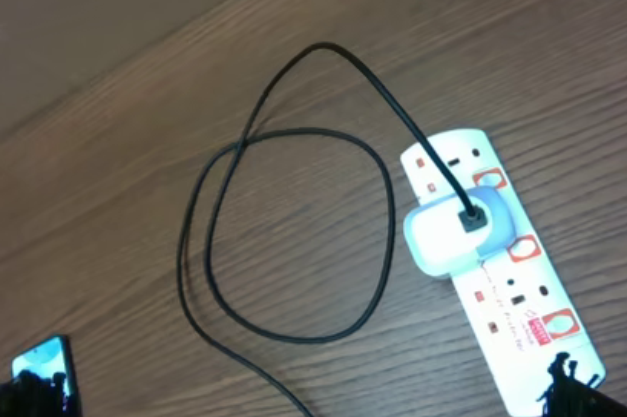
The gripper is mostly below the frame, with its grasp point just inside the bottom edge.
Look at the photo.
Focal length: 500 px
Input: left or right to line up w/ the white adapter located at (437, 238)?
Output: right
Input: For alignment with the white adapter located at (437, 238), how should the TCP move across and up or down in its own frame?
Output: 3 inches to the right, 3 inches down
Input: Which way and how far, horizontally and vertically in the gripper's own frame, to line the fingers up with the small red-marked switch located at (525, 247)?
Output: 6 inches to the right, 3 inches down
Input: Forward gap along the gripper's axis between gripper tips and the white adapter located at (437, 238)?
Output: 9 inches
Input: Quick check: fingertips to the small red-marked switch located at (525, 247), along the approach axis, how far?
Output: 9 inches
